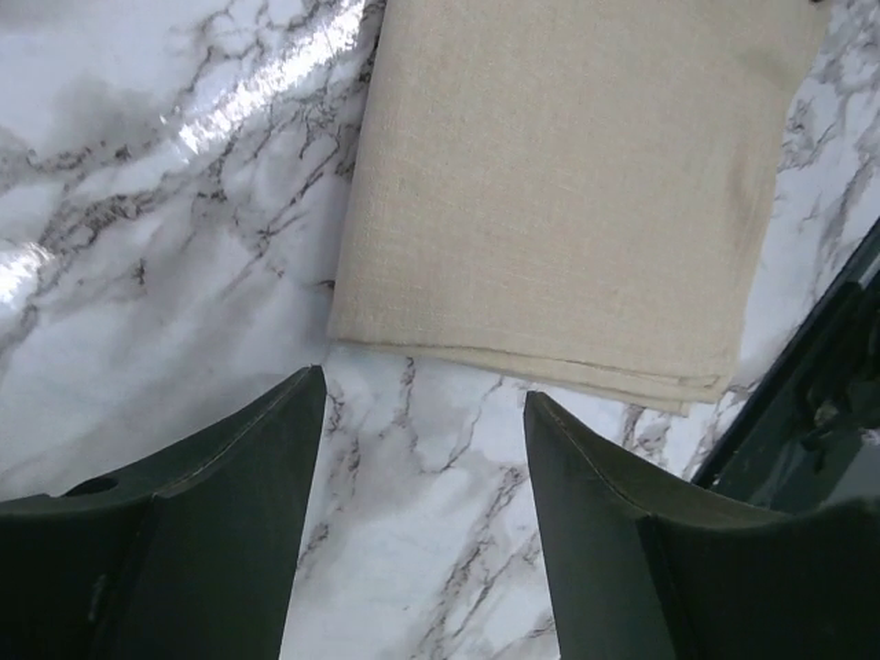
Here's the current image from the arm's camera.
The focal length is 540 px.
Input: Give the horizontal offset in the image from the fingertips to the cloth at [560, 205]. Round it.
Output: Right: 6 cm
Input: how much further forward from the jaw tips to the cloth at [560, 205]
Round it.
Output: 12 cm
